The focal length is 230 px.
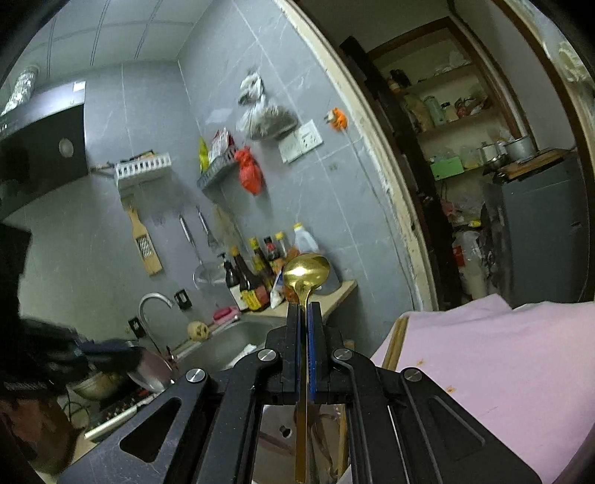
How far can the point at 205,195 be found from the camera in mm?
1002

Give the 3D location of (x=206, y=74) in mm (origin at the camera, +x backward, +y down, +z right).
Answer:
(-836, -899, -473)

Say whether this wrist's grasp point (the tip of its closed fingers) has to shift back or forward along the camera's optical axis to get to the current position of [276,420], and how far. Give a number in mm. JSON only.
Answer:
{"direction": "forward", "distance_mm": 23}

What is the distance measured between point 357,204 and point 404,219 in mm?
151

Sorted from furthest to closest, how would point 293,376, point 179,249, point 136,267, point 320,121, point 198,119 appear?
point 198,119
point 179,249
point 136,267
point 320,121
point 293,376

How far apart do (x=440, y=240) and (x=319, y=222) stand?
92.5 centimetres

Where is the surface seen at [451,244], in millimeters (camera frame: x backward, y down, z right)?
(-1229, -43, 977)

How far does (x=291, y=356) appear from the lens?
0.260 ft

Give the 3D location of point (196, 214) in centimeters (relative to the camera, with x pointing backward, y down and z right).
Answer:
(-95.8, -16.7, -46.7)

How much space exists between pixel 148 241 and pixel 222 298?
40.9 centimetres

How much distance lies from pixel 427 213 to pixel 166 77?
1792mm

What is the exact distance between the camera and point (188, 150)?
96.2cm

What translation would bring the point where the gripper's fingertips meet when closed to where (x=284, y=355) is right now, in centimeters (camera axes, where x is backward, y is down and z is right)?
(4.9, 0.3, -0.6)

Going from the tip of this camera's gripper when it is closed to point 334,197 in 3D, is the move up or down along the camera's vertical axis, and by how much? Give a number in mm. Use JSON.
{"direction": "up", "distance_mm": 206}

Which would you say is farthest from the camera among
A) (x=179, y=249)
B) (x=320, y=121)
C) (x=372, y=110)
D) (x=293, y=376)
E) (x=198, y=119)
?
(x=198, y=119)

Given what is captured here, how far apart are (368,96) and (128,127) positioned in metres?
1.04

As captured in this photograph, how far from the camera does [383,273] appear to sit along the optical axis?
69.7cm

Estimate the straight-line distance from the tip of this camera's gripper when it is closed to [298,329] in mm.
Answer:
32

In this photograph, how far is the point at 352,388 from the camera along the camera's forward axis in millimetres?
63

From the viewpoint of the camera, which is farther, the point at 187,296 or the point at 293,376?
the point at 187,296

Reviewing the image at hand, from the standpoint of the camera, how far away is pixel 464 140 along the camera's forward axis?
50.00 inches

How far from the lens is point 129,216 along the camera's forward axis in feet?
2.41

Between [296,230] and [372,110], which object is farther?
[296,230]

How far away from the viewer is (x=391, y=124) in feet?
3.83

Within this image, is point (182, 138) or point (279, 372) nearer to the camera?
point (279, 372)

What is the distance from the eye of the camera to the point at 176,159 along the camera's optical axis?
91.6 centimetres

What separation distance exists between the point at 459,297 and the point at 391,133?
4.005 feet
